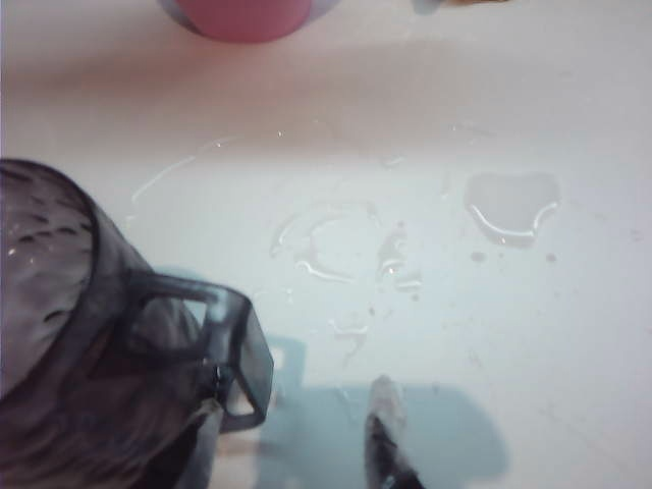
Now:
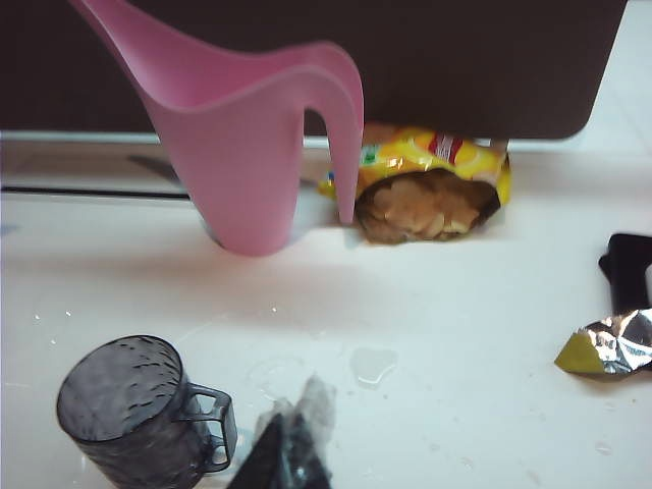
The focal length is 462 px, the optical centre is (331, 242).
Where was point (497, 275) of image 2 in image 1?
out of view
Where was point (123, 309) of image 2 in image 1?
[42, 146]
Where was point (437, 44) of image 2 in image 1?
out of view
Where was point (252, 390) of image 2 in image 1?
[287, 266]
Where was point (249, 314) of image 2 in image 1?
[261, 135]
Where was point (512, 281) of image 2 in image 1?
out of view
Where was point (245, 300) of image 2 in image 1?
[250, 112]
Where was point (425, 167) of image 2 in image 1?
out of view
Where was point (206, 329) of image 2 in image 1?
[188, 167]
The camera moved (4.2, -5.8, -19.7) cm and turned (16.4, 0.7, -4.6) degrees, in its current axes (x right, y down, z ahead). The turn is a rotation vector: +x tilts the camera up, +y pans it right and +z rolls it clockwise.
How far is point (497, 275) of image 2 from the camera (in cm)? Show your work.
In image 1: out of view, so can't triangulate
Depth ≈ 47.5 cm
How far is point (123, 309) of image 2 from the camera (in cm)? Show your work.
In image 1: (42, 146)
Lens distortion: small
With the camera's turn undone = (42, 146) rotated by (-16.4, -0.7, 4.6) degrees = (45, 257)
Parallax in x = 45 - 123 = -78 px
Pixels from centre = 45 - 331 = -286 px
Depth = (focal length · move right - pixels from centre · move ahead) / parallax = (462 · 4.2 - (-286) · (-19.7)) / (-78) = (1940.4 - 5634.2) / (-78) = -3693.8 / (-78) = 47.4 cm
